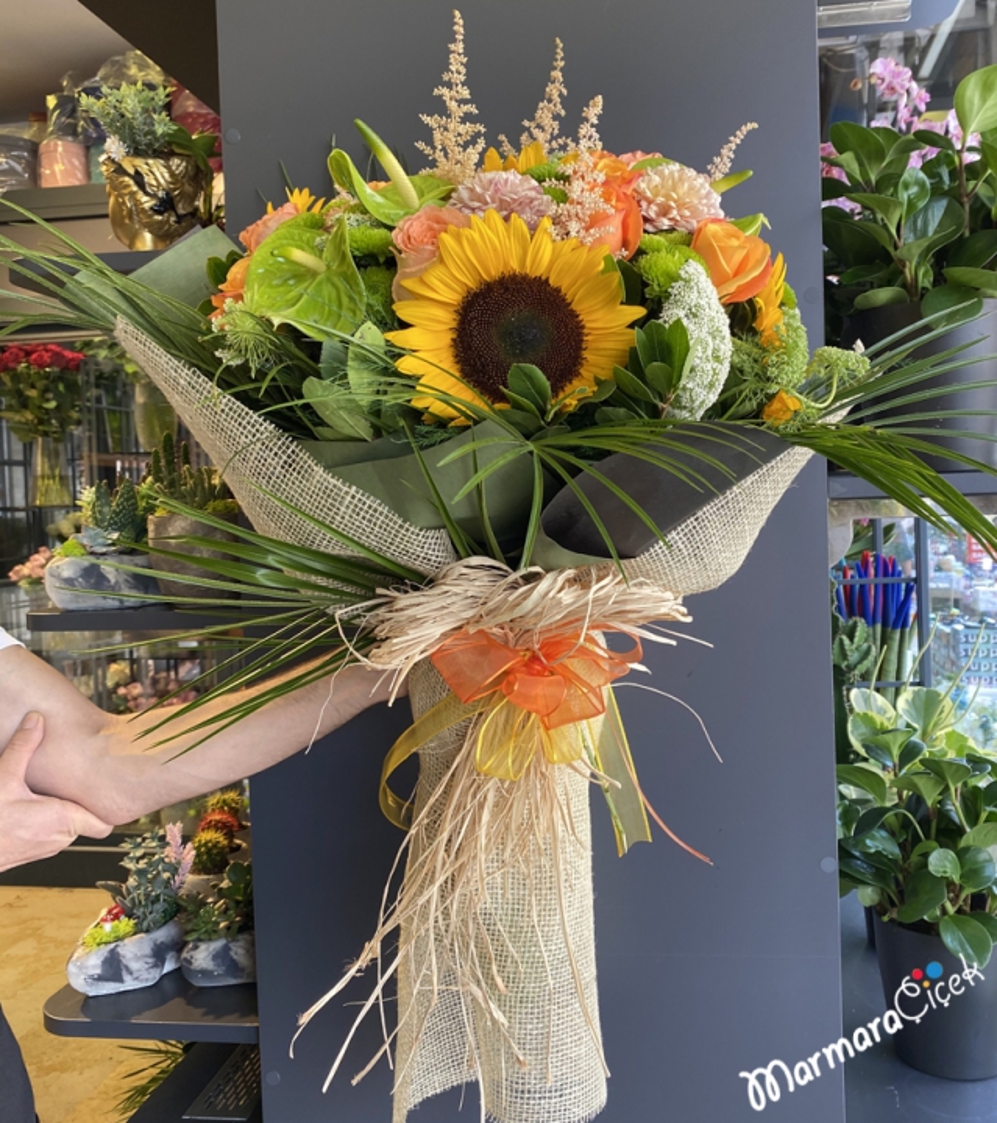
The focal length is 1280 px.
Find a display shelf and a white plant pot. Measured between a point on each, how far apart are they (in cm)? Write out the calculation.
Display shelf: at (159, 1013), depth ≈ 145.2 cm
White plant pot: at (127, 961), depth ≈ 149.7 cm
Gap across the image ≈ 6.7 cm
Depth gap = 149.7 - 145.2 = 4.5 cm
Distance = sqrt(gap across the image^2 + depth gap^2) = sqrt(6.7^2 + 4.5^2) = 8.1 cm
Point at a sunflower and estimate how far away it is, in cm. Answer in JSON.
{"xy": [510, 314], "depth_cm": 95.9}
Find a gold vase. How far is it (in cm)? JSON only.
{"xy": [153, 198], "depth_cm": 150.9}
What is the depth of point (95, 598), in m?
1.464
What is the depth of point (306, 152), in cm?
137.8
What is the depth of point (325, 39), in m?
1.365
